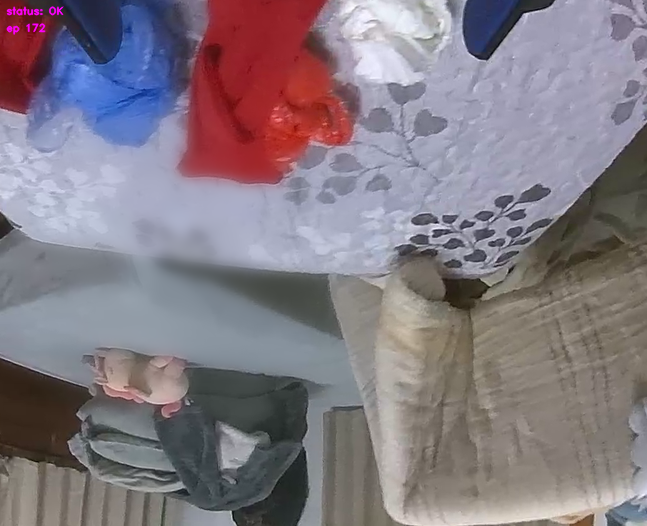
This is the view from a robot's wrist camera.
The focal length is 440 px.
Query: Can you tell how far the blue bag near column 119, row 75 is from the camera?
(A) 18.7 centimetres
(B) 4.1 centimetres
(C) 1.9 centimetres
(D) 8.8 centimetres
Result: A
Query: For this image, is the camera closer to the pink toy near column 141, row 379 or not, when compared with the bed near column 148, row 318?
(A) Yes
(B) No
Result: B
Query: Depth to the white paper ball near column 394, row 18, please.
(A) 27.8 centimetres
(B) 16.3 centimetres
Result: B
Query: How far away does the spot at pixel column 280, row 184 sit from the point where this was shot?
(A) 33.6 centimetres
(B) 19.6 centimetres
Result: A
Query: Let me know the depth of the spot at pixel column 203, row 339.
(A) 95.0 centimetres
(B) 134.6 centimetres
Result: A
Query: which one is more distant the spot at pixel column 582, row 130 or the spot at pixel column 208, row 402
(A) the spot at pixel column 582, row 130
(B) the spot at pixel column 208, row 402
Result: B
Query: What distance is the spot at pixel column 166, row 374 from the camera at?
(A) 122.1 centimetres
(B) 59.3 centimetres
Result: A
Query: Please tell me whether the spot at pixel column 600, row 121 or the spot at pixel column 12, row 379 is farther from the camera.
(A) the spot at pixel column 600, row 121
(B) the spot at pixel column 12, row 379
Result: B
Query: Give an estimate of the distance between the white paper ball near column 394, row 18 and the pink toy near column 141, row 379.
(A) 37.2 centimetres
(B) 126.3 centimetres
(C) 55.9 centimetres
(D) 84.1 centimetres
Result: B
